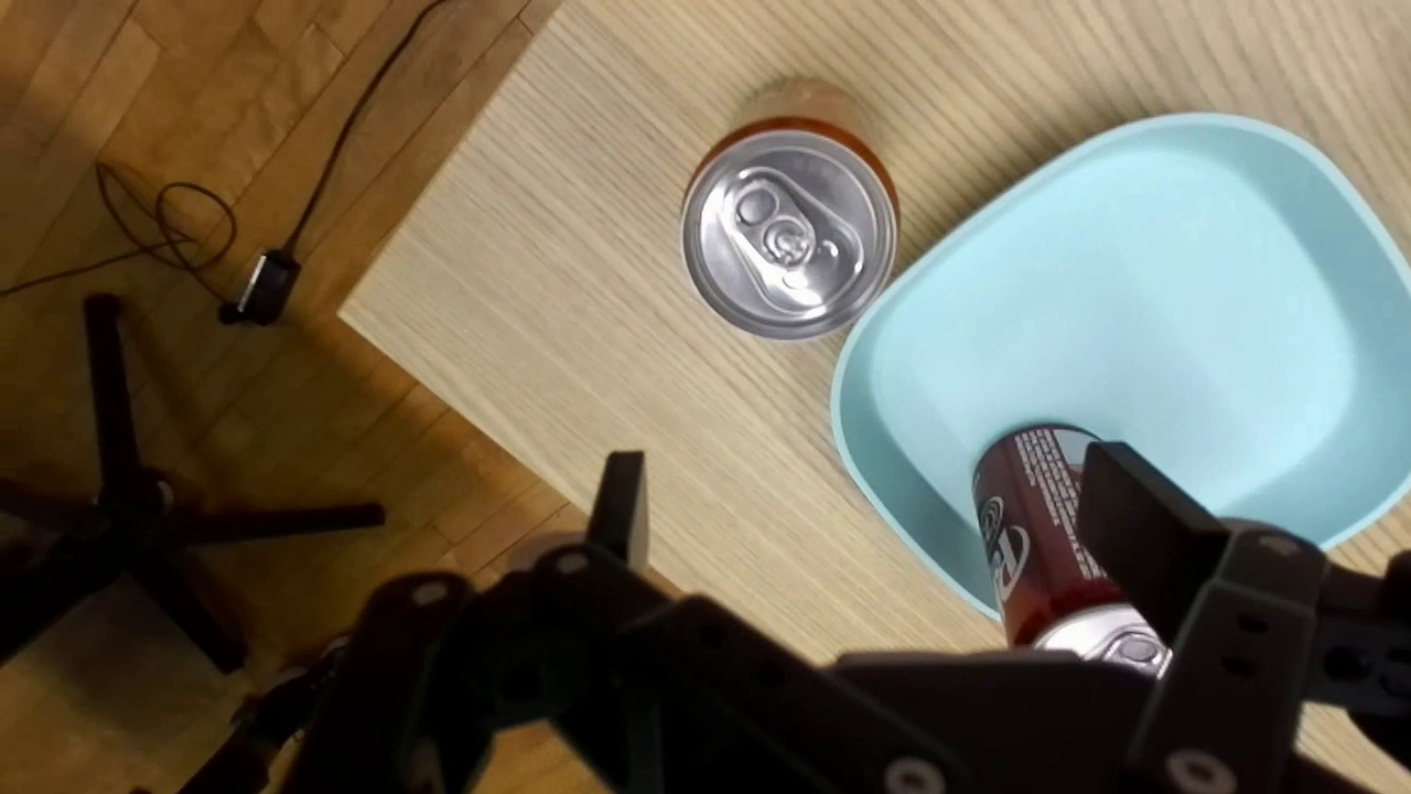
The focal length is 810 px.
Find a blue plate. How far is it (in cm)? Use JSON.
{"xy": [1159, 304], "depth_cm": 29.0}
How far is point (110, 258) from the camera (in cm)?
124.2
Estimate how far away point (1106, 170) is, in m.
0.272
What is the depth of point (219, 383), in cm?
130.5
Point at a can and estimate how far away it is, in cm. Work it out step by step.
Pixel: (790, 194)
Edges: (712, 148), (883, 285)
Apparent span = √((883 − 712)² + (285 − 148)²) = 219 px
Real span ≈ 5.2 cm
Distance from the camera = focal length × real span / apparent span = 810 × 5.2 / 219 = 19.2 cm
